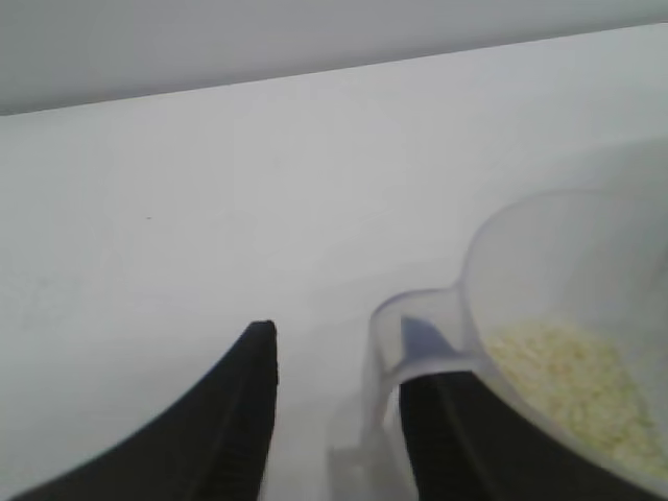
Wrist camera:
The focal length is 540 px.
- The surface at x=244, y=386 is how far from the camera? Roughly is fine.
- About 4 inches.
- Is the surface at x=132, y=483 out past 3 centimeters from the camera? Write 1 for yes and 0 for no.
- 1
